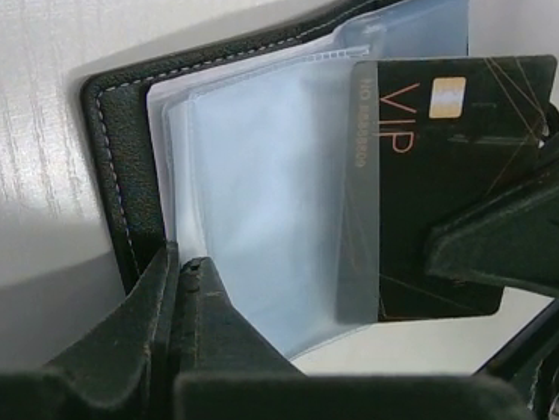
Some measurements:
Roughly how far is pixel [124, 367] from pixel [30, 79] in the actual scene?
67 mm
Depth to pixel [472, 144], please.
169 mm
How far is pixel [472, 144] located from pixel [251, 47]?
68 mm
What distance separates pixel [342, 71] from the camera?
163 mm
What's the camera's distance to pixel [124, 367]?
78 mm
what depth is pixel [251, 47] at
148 mm
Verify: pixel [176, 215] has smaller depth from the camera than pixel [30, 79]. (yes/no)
No
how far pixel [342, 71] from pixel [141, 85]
59 mm
